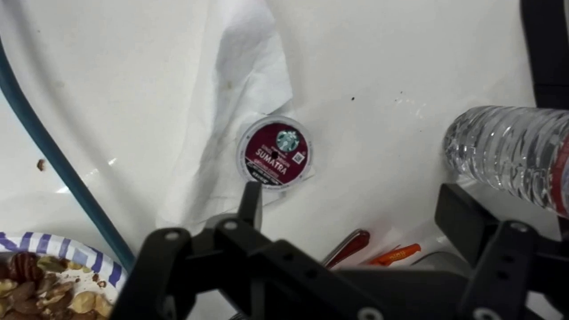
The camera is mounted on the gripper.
Quick one: the pod at (276, 154) or the orange wrapper at (393, 255), which is farther out from the camera?

orange wrapper

Less than 500mm between the lens and the surface at (496, 46)?

yep

Which one is more distant from the lens: the surface at (347, 286) or the surface at (319, 225)?

surface at (319, 225)

